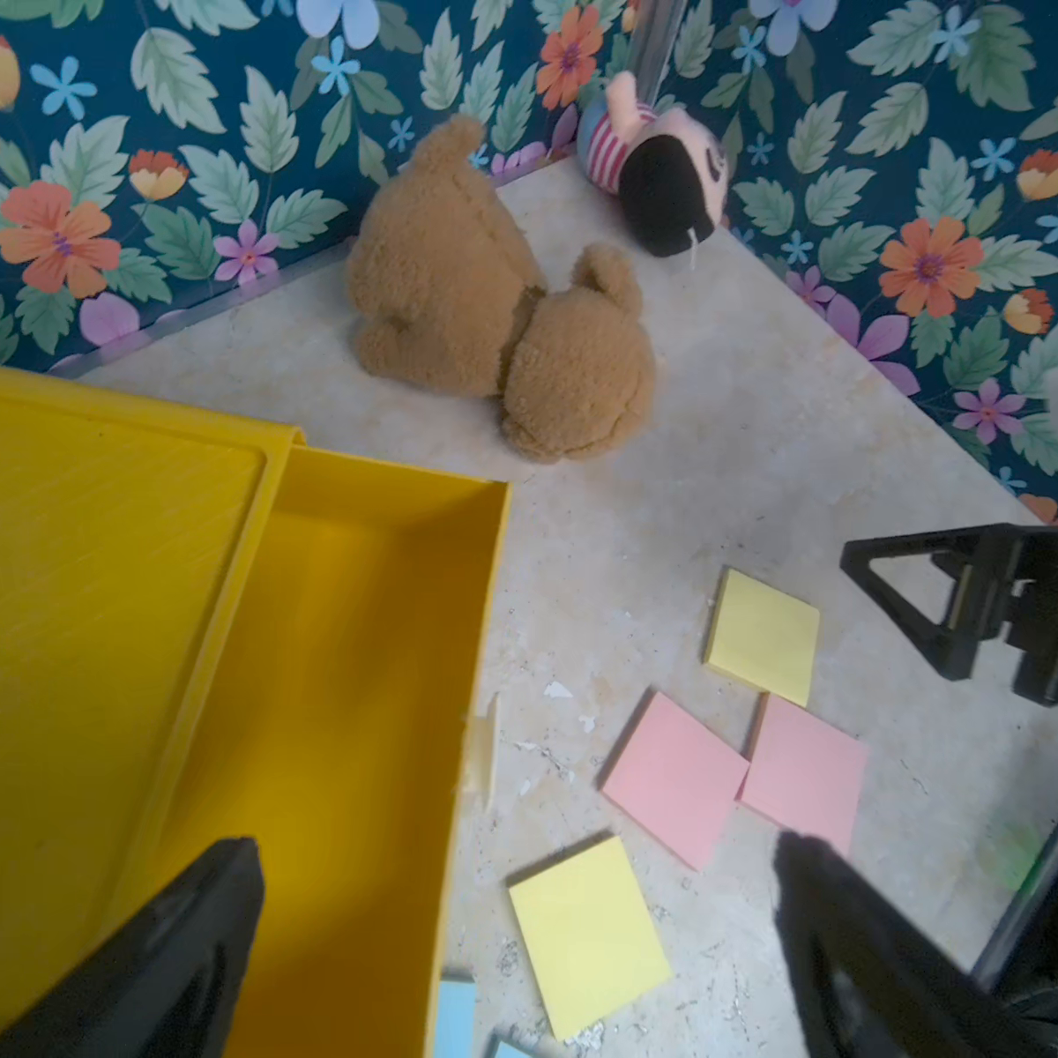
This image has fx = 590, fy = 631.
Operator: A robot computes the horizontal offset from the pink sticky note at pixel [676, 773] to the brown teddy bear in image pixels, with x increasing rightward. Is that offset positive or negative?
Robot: Negative
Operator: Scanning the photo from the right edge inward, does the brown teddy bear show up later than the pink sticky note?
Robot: Yes
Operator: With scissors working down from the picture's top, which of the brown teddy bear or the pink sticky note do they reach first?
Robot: The brown teddy bear
